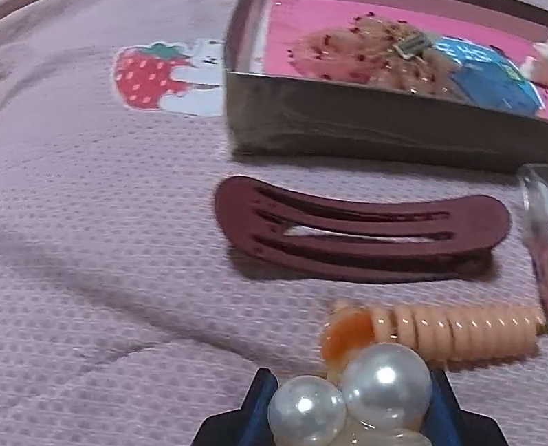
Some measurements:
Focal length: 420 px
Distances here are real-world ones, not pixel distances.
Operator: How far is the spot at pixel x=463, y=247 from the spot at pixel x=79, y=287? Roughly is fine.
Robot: about 135 mm
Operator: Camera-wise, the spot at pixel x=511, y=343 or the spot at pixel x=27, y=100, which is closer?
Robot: the spot at pixel x=511, y=343
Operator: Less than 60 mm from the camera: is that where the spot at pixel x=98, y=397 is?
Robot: no
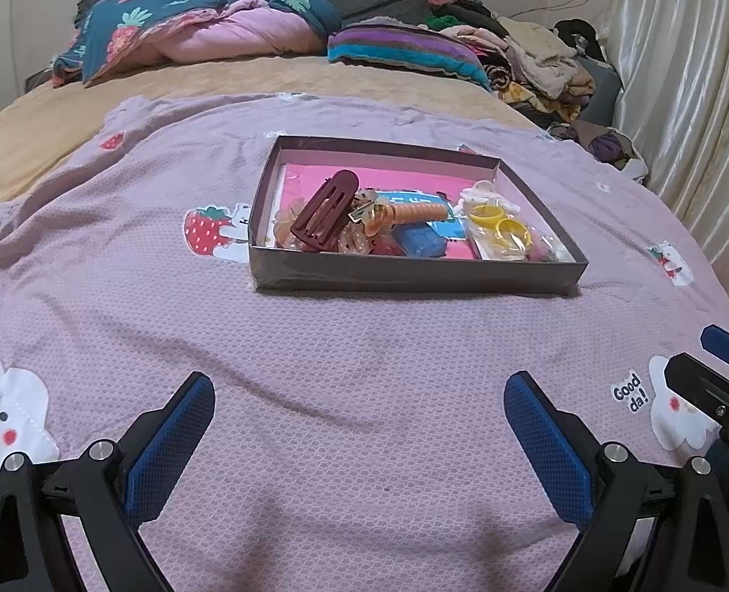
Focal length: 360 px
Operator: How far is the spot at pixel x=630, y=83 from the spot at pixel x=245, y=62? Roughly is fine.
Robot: about 1892 mm
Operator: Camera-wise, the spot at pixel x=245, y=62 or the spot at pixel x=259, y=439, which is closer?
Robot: the spot at pixel x=259, y=439
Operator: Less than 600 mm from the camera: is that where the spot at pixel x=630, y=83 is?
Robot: no
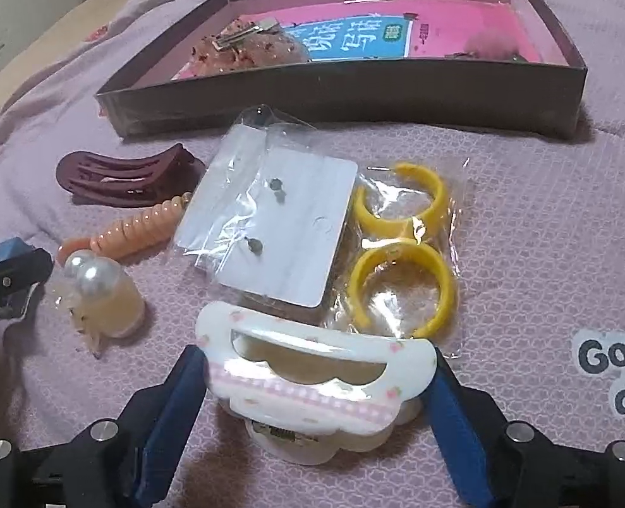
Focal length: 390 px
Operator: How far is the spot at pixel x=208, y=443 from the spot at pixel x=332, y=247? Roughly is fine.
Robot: about 83 mm
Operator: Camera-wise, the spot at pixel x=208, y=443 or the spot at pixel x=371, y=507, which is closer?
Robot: the spot at pixel x=371, y=507
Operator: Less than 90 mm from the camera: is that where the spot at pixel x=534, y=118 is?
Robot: no
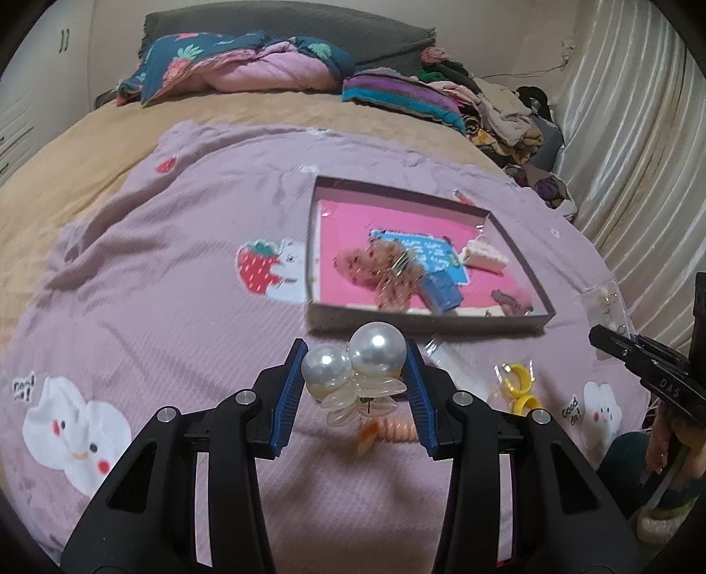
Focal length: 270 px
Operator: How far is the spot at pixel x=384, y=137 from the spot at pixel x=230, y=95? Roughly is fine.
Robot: about 708 mm
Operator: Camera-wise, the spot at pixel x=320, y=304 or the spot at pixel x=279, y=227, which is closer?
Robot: the spot at pixel x=320, y=304
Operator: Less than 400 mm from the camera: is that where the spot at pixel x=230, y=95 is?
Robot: no
